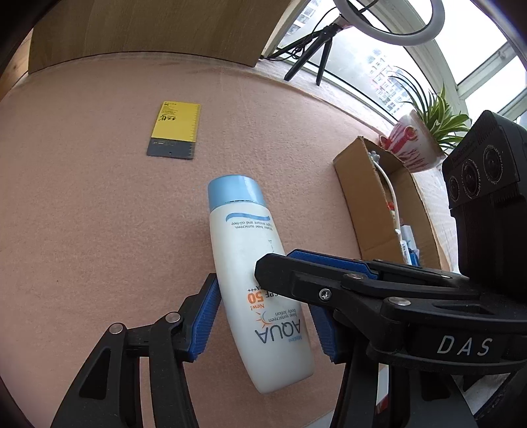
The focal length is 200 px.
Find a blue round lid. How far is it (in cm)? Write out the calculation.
Position in the image: (226, 189)
Endpoints: (208, 194), (260, 189)
Apparent span = √((260 - 208)² + (194 - 189)²) = 52 px
Physical span ≈ 3.4 cm
Depth = focal length · physical span / apparent span = 200 · 3.4 / 52 = 13.1 cm
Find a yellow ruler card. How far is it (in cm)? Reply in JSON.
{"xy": [173, 139], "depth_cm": 18.0}
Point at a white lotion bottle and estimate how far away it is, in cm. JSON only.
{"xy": [267, 324], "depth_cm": 8.8}
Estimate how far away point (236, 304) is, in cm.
9.2
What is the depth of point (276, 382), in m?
0.077
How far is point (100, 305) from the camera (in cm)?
10.1
